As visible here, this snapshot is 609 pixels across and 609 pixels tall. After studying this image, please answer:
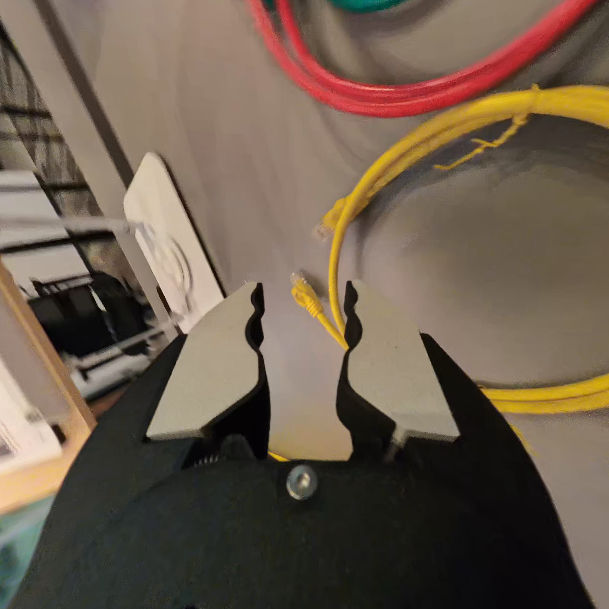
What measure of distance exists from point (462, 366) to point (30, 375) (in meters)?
0.317

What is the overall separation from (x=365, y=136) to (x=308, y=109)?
1.67 inches

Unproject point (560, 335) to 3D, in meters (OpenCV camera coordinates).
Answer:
(0.122, 0.015, 0.122)

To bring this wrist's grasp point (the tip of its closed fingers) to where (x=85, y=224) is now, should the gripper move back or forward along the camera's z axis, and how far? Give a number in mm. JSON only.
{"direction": "forward", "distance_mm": 146}

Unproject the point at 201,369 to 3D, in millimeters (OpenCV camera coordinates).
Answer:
(-31, 20, 77)

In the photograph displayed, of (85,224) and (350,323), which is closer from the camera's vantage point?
(350,323)

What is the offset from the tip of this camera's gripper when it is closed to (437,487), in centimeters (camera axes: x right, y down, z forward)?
(2.5, 4.5, -9.4)

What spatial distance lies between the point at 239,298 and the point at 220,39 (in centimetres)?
18.9

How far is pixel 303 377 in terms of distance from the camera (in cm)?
26.3

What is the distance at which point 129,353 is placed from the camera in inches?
62.33

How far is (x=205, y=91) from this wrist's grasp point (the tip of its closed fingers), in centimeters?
18.2

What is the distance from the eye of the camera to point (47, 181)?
3.381 metres

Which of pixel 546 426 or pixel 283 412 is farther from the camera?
pixel 283 412

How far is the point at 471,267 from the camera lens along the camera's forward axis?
13.4 centimetres

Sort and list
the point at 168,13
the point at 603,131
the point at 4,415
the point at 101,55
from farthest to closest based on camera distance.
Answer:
the point at 101,55 > the point at 4,415 > the point at 168,13 > the point at 603,131

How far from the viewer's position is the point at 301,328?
0.237 metres

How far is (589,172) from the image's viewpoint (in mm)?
98

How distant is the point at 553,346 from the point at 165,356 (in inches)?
6.78

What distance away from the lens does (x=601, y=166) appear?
95 mm

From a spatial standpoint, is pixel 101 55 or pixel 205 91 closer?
pixel 205 91

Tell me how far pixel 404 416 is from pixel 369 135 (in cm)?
14.2

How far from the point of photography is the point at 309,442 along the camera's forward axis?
12.02 inches

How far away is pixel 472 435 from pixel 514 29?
0.144 m

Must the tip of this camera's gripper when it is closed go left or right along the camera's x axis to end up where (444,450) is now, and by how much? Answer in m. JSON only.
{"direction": "right", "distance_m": 0.031}

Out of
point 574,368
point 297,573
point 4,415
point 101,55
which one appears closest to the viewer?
point 297,573

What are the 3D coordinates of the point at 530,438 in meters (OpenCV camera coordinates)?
(0.131, 0.078, 0.148)

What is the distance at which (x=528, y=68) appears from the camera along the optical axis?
9.7 centimetres
